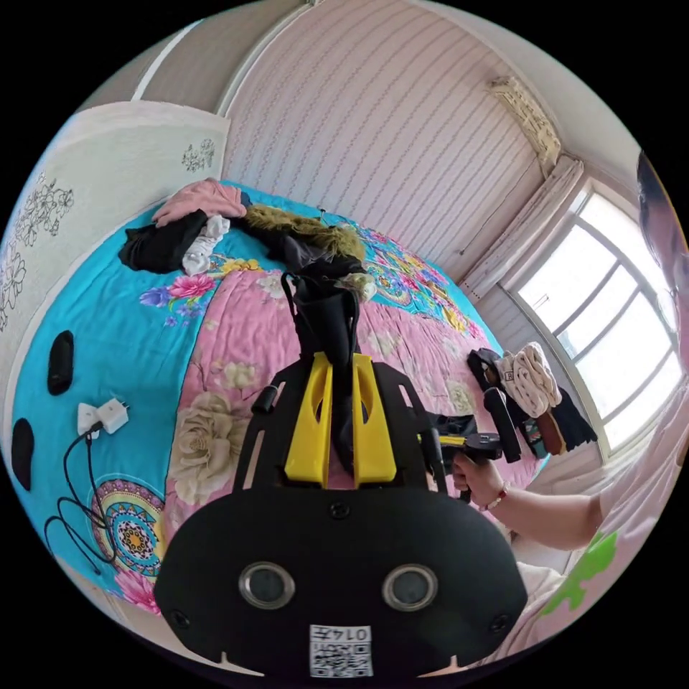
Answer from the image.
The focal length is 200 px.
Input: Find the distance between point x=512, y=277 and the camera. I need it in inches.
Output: Maybe 61.1 in.
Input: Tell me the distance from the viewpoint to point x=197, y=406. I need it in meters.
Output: I'd say 0.268 m.
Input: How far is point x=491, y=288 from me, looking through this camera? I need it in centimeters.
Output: Maybe 176.3 cm.
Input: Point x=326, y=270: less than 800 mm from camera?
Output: yes
